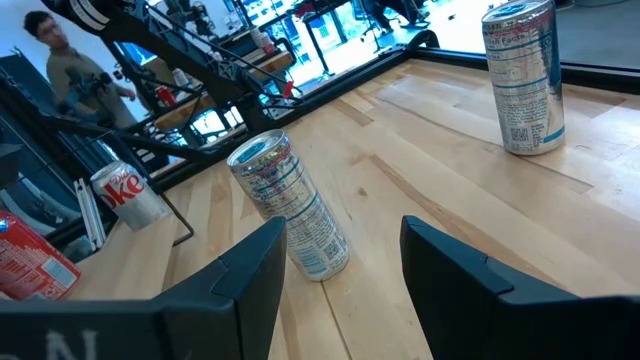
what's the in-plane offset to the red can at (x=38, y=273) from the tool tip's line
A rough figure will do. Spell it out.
Left thirty-three centimetres, down seventeen centimetres.
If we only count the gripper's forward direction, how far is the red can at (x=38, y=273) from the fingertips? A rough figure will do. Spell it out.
Twenty-one centimetres.
